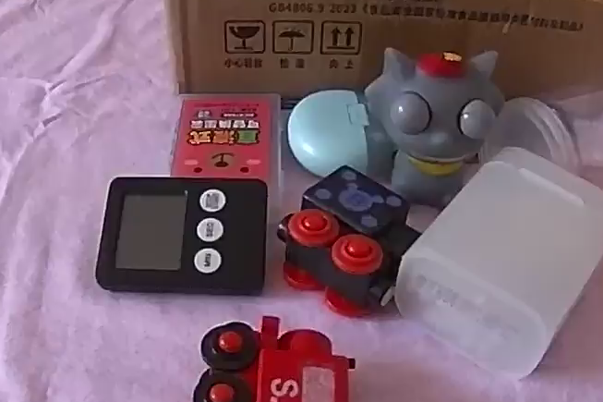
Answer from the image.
If you counted objects on each side of the photo's vertical midline, which side's count, left or right, would leave out the black timer? -> right
Would it be a mistake to describe the black timer as being to the left of the red toy train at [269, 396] in this photo? -> no
From the camera's view, to catch the grey figurine before it topples sideways into the red toy train, put the support on its left or right side? -> left
Suppose the photo is turned upside down. Does the red toy train end up nearer the bottom than the black timer? -> no
If y grows downward from the top of the photo, does the black timer have a smaller y than the grey figurine? -> no
